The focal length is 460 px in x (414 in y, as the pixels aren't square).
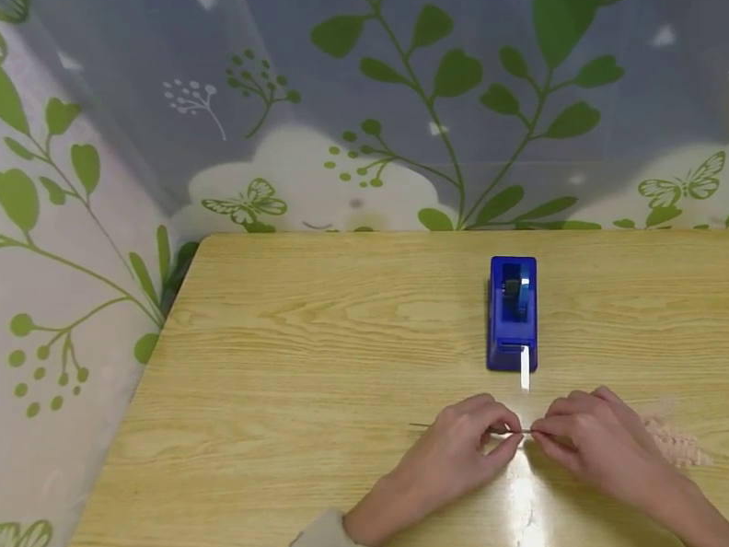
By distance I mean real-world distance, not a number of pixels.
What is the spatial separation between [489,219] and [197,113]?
15.84 inches

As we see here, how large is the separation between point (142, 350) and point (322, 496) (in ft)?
1.02

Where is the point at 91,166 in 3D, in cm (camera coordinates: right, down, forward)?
(-31.6, -14.2, 62.1)

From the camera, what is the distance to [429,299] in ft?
2.08

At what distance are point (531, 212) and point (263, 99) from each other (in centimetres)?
38.2

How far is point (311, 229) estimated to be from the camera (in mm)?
754

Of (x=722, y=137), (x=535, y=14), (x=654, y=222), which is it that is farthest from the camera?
(x=654, y=222)

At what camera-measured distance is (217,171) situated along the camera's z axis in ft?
2.18

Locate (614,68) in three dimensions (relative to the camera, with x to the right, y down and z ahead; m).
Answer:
(0.259, -0.239, 0.441)

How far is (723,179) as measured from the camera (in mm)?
547

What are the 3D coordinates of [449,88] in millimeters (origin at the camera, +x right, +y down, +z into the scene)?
(91, -220, 484)

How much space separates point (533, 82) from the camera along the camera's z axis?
456mm

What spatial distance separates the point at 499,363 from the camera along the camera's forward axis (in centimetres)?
54.7

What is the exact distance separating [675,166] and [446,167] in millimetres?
298

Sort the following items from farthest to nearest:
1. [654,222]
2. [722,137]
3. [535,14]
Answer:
[654,222]
[722,137]
[535,14]

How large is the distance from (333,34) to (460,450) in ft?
1.49

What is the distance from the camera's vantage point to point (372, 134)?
0.57m

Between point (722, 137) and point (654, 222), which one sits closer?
point (722, 137)

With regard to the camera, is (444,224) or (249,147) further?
(444,224)

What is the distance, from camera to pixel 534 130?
51.1 cm

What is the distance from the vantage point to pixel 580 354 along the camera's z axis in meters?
0.54

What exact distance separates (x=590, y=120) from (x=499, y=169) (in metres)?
0.13
